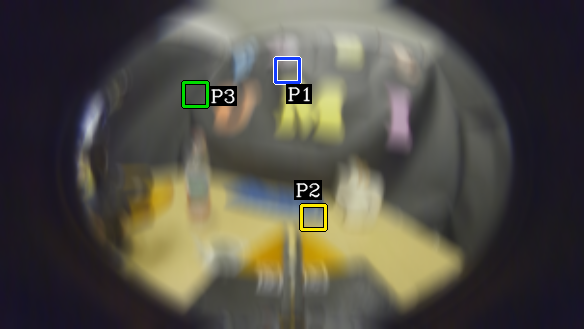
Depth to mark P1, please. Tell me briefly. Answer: Depth: 712 millimeters.
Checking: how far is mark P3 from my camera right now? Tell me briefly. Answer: Around 774 millimeters.
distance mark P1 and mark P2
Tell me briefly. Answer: About 942 millimeters, straight-line.
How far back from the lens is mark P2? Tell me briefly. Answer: 495 millimeters from the camera.
